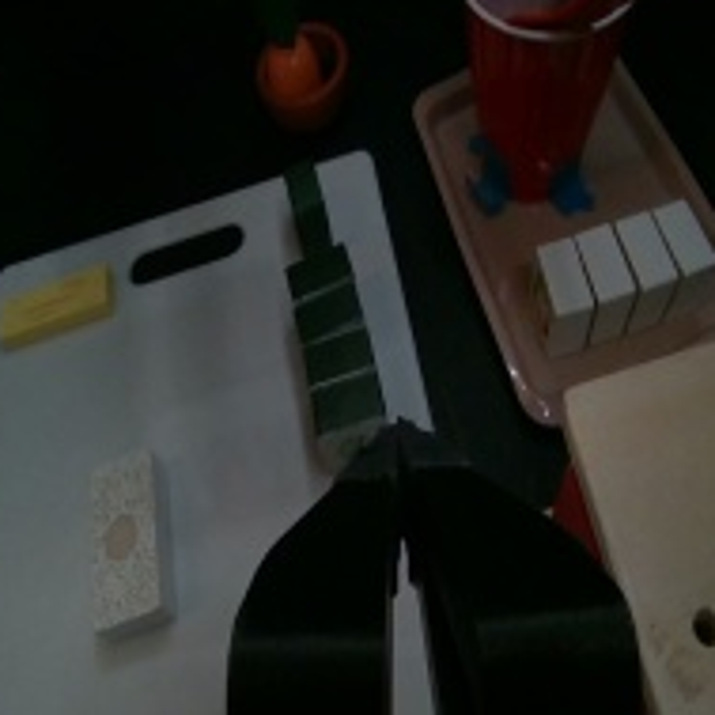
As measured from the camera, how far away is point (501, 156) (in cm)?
38.2

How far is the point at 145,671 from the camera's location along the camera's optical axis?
1.019 feet

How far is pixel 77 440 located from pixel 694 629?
345mm

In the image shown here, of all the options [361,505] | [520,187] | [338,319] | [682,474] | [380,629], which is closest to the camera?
[380,629]

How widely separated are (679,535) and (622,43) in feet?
1.167

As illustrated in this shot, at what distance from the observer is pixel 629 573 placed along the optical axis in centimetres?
19.8

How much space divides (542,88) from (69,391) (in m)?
0.326

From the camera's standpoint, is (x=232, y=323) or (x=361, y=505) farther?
(x=232, y=323)

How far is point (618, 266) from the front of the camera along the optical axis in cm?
33.0

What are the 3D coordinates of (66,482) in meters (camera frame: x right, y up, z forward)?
(-0.180, -0.058, 0.366)

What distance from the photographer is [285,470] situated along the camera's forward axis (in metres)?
0.348

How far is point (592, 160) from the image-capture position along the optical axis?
409 mm

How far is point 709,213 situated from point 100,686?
413 mm

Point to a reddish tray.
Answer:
(584, 221)

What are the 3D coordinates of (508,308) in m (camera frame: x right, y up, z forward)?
(0.094, 0.023, 0.369)

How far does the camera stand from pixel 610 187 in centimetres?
39.7

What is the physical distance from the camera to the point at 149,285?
0.423 meters

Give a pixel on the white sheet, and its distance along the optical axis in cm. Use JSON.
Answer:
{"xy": [247, 505], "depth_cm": 34.3}

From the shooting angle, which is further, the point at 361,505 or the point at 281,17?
the point at 281,17
